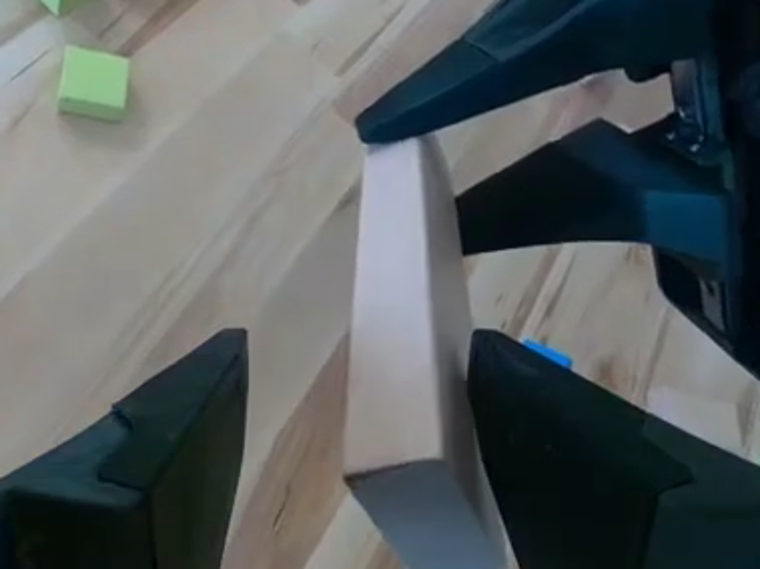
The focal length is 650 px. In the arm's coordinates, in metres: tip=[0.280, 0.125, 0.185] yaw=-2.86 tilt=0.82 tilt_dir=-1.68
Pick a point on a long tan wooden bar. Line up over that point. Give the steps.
Long tan wooden bar: pixel (410, 355)
Going straight down, the gripper lands at: (369, 363)
Error right in the image: about 0.004 m
Error up in the image: about 0.000 m
Image right, in the arm's axes = (cos(yaw), sin(yaw)) = (cos(-2.86), sin(-2.86)) = (-0.961, -0.278)
Image up, in the arm's axes = (-sin(yaw), cos(yaw)) = (0.278, -0.961)
Move = error right * image right + error up * image up = 0.004 * (-0.961, -0.278) + 0.000 * (0.278, -0.961) = (-0.004, -0.001) m
Target = tip + move = (0.280, 0.125) + (-0.004, -0.001) = (0.276, 0.124) m
Distance to move = sqrt((-0.004)^2 + (-0.001)^2) = 0.004 m
Lined up before the move (within 0.02 m)? 0.004 < 0.02, so yes
